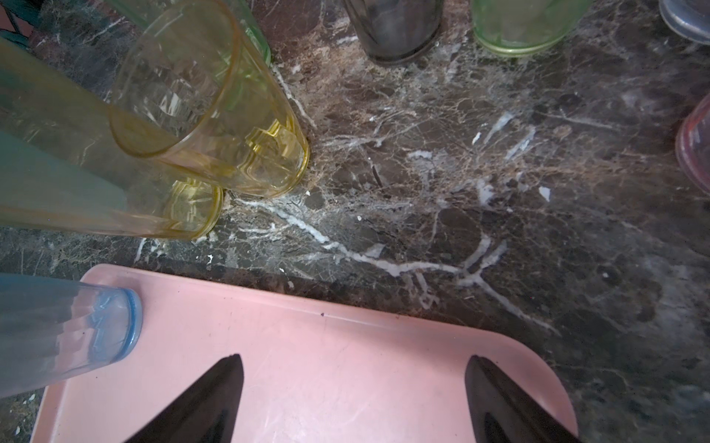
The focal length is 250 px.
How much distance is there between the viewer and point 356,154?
0.185m

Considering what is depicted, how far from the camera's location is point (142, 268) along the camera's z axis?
233 millimetres

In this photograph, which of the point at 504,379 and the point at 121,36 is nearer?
the point at 504,379

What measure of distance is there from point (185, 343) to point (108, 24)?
43.4 cm

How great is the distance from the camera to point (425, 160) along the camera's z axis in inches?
6.59

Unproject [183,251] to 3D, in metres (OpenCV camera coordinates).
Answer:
(-0.149, 0.019, 0.221)

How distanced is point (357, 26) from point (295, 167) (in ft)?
0.324

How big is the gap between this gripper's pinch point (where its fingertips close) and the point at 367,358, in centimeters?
6.3

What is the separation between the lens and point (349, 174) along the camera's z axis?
7.21 inches

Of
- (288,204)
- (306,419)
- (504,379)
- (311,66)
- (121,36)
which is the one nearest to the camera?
(504,379)

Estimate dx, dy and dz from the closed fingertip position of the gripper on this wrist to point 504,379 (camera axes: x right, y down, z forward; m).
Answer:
(0.046, -0.009, -0.021)

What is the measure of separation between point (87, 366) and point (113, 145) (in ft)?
0.509

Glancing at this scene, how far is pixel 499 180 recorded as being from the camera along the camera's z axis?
0.494 ft

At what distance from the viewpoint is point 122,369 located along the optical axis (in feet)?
0.694

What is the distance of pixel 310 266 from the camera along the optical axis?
0.586ft

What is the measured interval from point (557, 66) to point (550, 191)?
0.076 metres

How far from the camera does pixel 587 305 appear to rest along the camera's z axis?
12.6 cm

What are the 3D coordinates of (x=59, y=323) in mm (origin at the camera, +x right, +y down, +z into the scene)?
(-196, 59, 166)

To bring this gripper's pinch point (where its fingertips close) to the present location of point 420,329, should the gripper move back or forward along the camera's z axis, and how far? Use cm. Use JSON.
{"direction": "forward", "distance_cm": 4.5}

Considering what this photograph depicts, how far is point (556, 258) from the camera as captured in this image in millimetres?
134

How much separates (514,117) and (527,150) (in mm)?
22

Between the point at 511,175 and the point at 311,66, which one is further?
the point at 311,66

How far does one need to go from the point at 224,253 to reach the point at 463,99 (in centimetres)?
21.0

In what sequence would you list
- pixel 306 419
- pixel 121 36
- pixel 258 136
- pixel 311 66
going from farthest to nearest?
pixel 121 36 → pixel 311 66 → pixel 306 419 → pixel 258 136

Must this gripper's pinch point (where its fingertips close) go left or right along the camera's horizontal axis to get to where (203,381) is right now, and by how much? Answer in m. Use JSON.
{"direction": "left", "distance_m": 0.046}

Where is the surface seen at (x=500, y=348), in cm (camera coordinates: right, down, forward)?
(7.5, 5.7, 12.6)

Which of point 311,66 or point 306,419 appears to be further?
point 311,66
